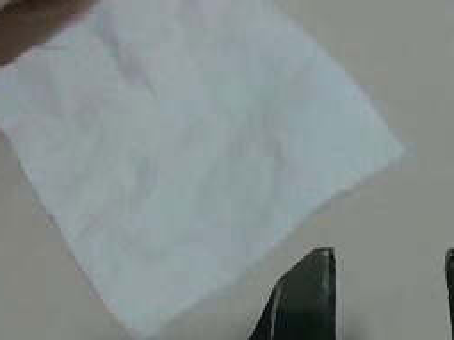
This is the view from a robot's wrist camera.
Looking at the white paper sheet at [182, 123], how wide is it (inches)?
For the white paper sheet at [182, 123], the width is 3.9in.
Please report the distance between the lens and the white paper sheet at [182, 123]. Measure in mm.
The white paper sheet at [182, 123] is at a depth of 226mm.
